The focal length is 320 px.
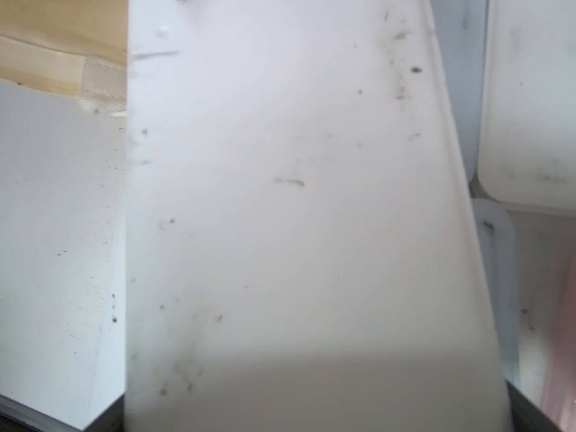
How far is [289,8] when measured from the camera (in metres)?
0.080

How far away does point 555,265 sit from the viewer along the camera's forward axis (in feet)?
0.608

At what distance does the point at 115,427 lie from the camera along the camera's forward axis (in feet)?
0.253

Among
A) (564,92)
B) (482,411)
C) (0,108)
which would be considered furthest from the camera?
(0,108)

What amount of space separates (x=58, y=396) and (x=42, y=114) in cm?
24.3

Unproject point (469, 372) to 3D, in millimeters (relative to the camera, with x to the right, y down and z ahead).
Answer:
(38, 30, 62)

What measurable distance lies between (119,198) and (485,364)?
302 millimetres

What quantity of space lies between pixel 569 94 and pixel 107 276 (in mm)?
360

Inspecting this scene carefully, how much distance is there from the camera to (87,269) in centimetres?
29.5

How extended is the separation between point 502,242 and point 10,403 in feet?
1.314

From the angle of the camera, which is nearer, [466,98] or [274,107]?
[274,107]

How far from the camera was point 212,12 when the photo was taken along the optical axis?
0.082 metres

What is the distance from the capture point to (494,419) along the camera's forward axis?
0.199ft

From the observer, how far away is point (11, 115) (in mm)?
350

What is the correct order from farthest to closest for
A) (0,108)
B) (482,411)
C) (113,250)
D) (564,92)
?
(0,108)
(113,250)
(564,92)
(482,411)

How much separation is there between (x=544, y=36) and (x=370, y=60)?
0.619 ft

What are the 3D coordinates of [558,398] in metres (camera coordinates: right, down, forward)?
(0.151, 0.095, 0.164)

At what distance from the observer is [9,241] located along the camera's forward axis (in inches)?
12.83

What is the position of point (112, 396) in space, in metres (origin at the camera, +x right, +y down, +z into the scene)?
(-0.117, 0.113, 0.234)

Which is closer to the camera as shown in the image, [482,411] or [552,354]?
[482,411]

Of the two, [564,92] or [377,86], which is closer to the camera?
[377,86]

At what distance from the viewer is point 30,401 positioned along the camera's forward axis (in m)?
0.294

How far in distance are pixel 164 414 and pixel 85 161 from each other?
0.998 ft
